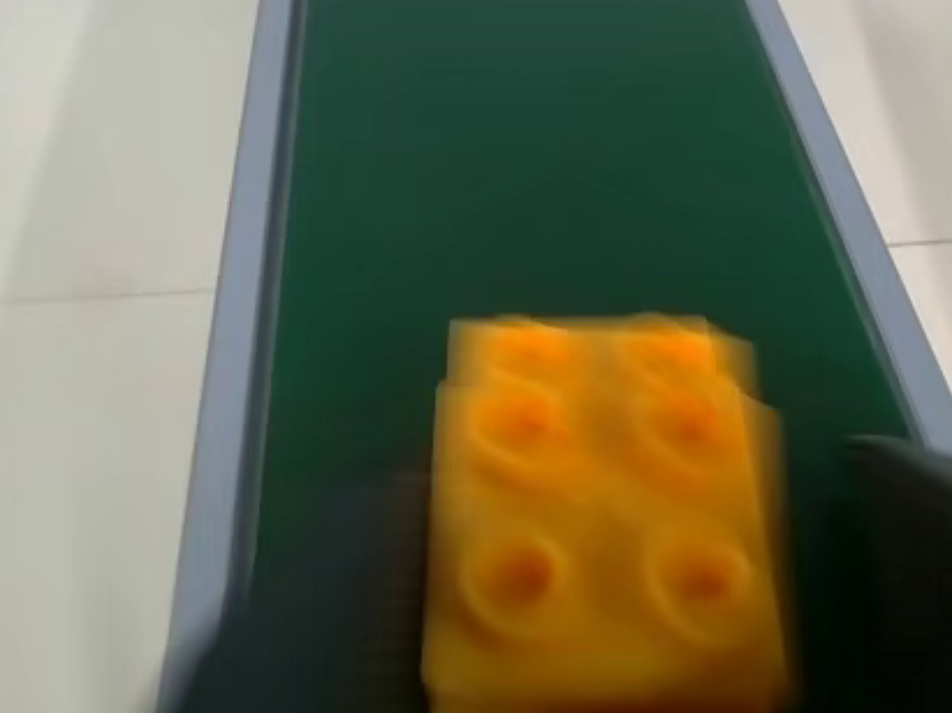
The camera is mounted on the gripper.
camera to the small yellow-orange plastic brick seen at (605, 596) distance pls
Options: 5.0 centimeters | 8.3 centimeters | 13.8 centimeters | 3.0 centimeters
8.3 centimeters
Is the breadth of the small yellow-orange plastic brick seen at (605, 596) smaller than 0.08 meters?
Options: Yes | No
Yes
